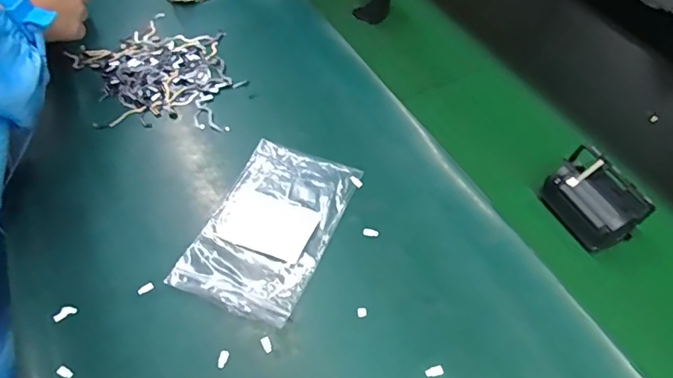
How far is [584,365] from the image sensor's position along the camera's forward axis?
30.6 centimetres

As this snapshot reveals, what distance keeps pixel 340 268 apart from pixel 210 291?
97 millimetres

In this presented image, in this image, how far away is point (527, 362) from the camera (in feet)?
1.03

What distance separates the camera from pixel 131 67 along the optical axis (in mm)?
512

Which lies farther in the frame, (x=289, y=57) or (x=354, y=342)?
(x=289, y=57)

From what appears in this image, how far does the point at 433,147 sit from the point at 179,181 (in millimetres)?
224

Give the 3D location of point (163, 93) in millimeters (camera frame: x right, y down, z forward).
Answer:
(-175, -97, 489)

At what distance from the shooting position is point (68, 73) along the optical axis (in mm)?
525

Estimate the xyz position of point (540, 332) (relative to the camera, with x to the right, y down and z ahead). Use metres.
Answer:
(0.136, 0.096, 0.322)

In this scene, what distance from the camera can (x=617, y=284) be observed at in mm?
550

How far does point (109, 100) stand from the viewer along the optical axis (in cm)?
49.2

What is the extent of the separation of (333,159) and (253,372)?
19.1 centimetres

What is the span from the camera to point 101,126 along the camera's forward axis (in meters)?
0.47

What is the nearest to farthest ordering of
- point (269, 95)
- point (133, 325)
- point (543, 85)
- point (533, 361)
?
1. point (533, 361)
2. point (133, 325)
3. point (269, 95)
4. point (543, 85)

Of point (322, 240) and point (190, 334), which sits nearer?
point (190, 334)

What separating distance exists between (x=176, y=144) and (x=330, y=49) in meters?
0.18

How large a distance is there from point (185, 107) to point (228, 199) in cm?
12.9

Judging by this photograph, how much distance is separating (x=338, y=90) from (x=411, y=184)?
0.13m

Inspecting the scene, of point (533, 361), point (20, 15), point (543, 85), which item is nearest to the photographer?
point (533, 361)

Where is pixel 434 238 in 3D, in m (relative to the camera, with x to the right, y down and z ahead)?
(0.075, 0.038, 0.370)

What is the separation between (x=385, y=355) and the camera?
0.33 m

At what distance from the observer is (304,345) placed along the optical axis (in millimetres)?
332

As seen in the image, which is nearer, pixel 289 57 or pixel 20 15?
pixel 20 15
